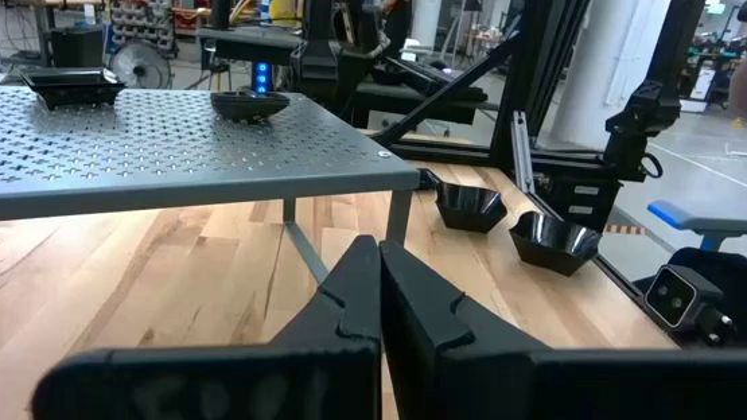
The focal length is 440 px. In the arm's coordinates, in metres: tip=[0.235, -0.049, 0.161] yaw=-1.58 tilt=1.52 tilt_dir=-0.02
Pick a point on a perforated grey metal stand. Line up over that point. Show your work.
Perforated grey metal stand: pixel (14, 162)
Where the gripper would land: below the image
Error right in the image ~ -0.176 m
Error up in the image ~ 0.113 m
Image right, in the arm's axes = (cos(yaw), sin(yaw)) = (cos(-1.58), sin(-1.58)) = (-0.009, -1.000)
Image up, in the arm's axes = (-sin(yaw), cos(yaw)) = (1.000, -0.009)
Move = error right * image right + error up * image up = -0.176 * (-0.009, -1.000) + 0.113 * (1.000, -0.009) = (0.115, 0.175) m
Target = tip + move = (0.235, -0.049) + (0.115, 0.175) = (0.350, 0.126) m
Length of the move = sqrt(0.115**2 + 0.175**2) = 0.209 m
Lined up to begin with (within 0.02 m)? 0.209 >= 0.02, so no
